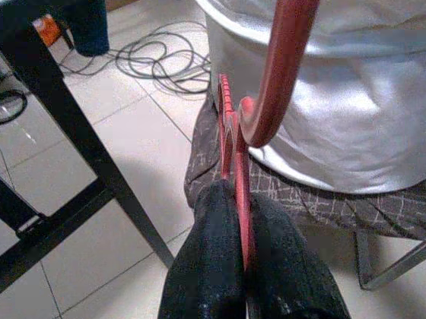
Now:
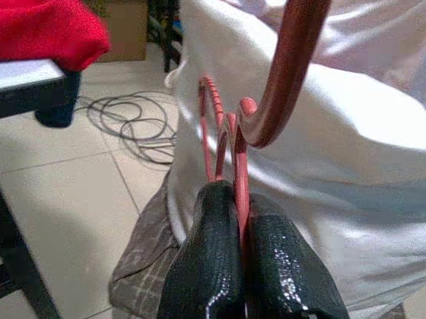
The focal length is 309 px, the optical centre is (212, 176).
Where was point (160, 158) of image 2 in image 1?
[196, 87]
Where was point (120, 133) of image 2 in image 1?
[152, 74]
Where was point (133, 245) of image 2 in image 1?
[196, 151]
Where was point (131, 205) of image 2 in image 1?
[181, 136]
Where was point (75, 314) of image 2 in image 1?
[162, 237]
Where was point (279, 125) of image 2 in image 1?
on the gripper
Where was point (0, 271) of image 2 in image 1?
[95, 187]
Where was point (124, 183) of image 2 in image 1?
[170, 120]
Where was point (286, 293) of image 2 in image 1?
on the gripper
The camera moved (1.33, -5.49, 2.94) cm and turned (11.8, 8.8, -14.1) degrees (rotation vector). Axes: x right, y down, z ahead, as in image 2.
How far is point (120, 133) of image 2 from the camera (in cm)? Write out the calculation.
Match in image 1: (152, 74)
Lens distortion: small
Without the rotation = (152, 74) rotated by (-11.8, -8.8, 14.1) degrees = (125, 121)
Parallax in y = 121 - 133 = -12 px
Pixels from centre = 121 - 176 = -55 px
Depth = (focal length * move down - pixels from centre * move ahead) / parallax = (309 * (-5.49) - (-55) * 2.94) / (-12) = (-1696.41 - (-161.7)) / (-12) = -1534.71 / (-12) = 127.9 cm
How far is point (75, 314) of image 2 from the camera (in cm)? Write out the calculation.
Match in image 1: (162, 237)
Lens distortion: small
Without the rotation = (162, 237) rotated by (-11.8, -8.8, 14.1) degrees = (84, 288)
Parallax in y = 288 - 314 = -26 px
Pixels from centre = 288 - 176 = 112 px
Depth = (focal length * move down - pixels from centre * move ahead) / parallax = (309 * (-5.49) - 112 * 2.94) / (-26) = (-1696.41 - 329.28) / (-26) = -2025.69 / (-26) = 77.9 cm
